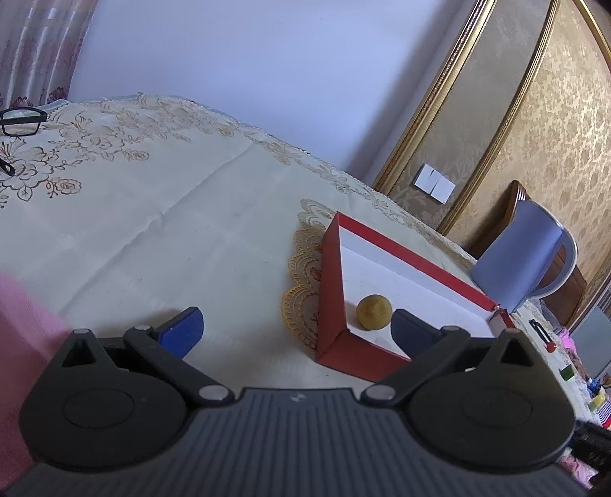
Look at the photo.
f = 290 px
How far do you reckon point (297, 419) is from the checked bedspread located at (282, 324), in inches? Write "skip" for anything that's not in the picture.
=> skip
So how far away from us is the red tray located at (332, 290) in this picture, in inches? Write "skip" for anything that's not in the picture.
=> The z-distance from the camera to the red tray located at (332, 290) is 8.2 inches.
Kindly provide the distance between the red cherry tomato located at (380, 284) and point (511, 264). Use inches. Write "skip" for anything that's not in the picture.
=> skip
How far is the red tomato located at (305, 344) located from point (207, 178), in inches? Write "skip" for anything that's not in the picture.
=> skip
